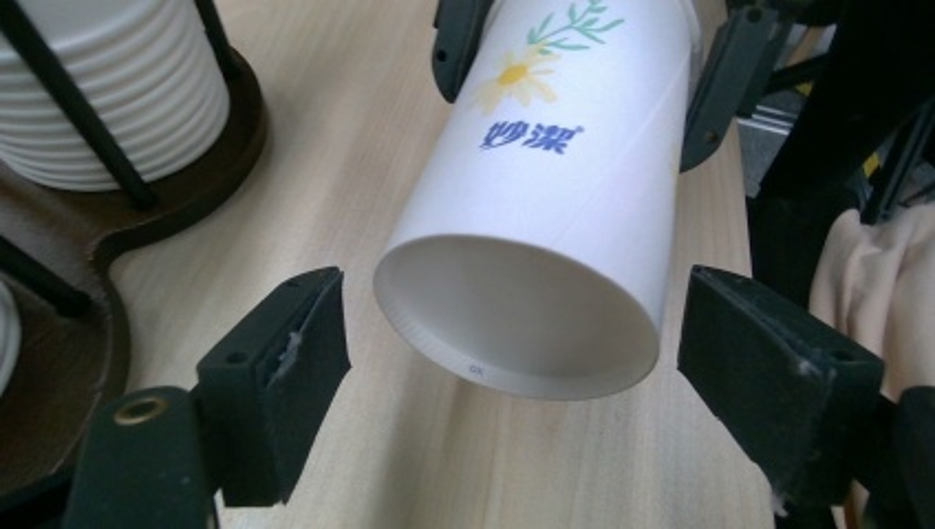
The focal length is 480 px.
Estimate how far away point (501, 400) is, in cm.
15.1
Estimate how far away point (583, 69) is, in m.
0.087
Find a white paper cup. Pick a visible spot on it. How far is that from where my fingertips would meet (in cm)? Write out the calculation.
Where the fingertips would meet: pixel (508, 296), depth ~ 11.4 cm
White paper cup: pixel (521, 276), depth ~ 7.5 cm
Forward = object depth - fingertip depth = 7.5 - 11.4 = -3.9 cm
Right of the fingertips ~ -0.1 cm
Down from the fingertips ~ -0.6 cm
Distance = sqrt(forward**2 + right**2 + down**2) = sqrt((-3.9)**2 + (-0.1)**2 + (-0.6)**2) = 3.9 cm
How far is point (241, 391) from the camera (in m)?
0.062
